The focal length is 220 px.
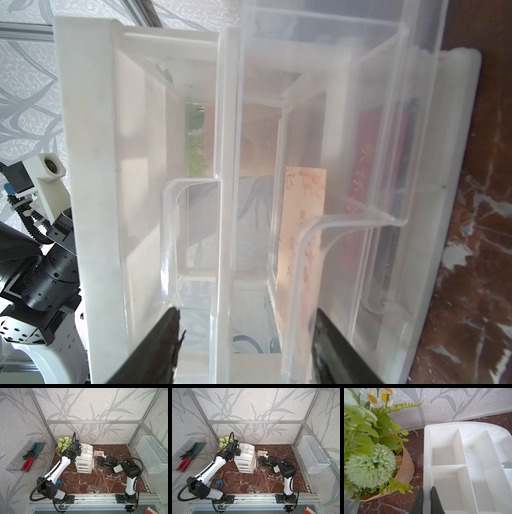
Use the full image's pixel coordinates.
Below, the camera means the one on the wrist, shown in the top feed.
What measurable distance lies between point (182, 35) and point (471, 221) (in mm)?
188

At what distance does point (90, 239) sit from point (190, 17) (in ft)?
2.090

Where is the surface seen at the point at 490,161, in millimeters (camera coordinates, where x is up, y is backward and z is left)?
(15, -121, -122)

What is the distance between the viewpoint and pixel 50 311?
27.8 cm

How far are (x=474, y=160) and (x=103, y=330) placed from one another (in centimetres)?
24.5

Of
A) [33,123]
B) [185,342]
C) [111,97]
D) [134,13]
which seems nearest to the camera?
[111,97]

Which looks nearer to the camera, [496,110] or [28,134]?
[496,110]

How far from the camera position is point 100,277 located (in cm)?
12.9

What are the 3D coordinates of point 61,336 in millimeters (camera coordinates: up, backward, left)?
(-203, -304, 294)

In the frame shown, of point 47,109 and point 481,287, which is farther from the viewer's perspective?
point 47,109

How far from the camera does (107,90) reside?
4.48 inches

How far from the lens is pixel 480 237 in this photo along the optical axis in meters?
0.124

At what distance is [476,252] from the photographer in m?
0.126

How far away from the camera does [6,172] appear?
0.231 meters

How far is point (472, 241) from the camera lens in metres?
0.128

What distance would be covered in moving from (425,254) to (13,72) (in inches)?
41.65

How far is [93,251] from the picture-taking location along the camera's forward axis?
0.411 feet
